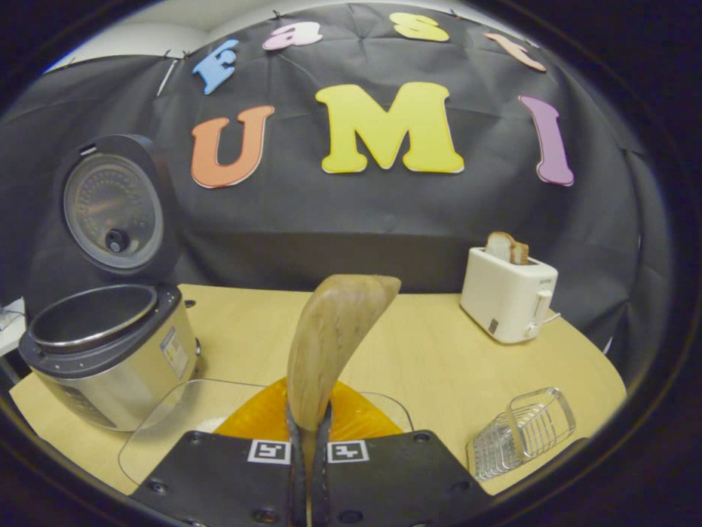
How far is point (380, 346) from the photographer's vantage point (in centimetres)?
40.8

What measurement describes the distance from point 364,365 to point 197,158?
0.882 metres

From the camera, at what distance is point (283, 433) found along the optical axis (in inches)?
2.80

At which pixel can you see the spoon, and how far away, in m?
(332, 340), 0.083 m

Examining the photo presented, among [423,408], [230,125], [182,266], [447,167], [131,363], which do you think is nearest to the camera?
[131,363]

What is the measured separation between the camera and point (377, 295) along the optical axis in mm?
88

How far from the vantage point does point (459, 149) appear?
1.721 feet

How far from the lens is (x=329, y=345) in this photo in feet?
0.270

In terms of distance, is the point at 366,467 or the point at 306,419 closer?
the point at 366,467

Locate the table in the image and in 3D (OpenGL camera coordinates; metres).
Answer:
(427, 355), at (0.134, -0.167, -0.377)

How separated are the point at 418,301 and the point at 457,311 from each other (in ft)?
0.339

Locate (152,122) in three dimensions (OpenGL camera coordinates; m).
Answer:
(-0.813, 0.768, -0.660)

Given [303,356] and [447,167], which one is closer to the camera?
[303,356]

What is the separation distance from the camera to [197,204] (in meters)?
0.719

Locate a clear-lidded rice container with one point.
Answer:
[185,423]

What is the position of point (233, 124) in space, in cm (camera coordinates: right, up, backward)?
(-35.1, 53.7, -63.6)

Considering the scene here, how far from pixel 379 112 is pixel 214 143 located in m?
0.543

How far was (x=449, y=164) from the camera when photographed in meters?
0.542

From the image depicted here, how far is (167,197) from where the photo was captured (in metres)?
0.260

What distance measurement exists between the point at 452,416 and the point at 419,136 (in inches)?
25.54
